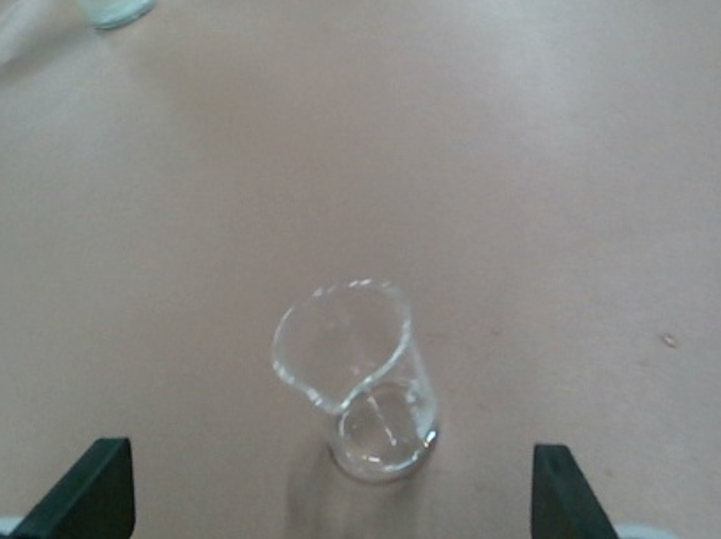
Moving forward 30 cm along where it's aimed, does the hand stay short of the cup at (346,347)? No.
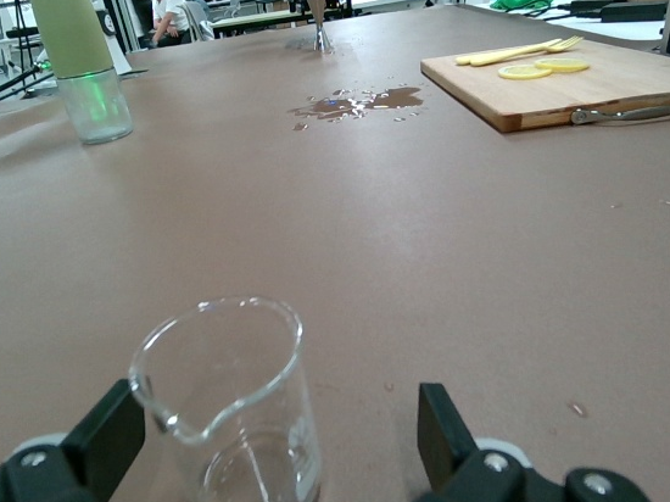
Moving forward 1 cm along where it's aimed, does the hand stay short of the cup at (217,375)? Yes.
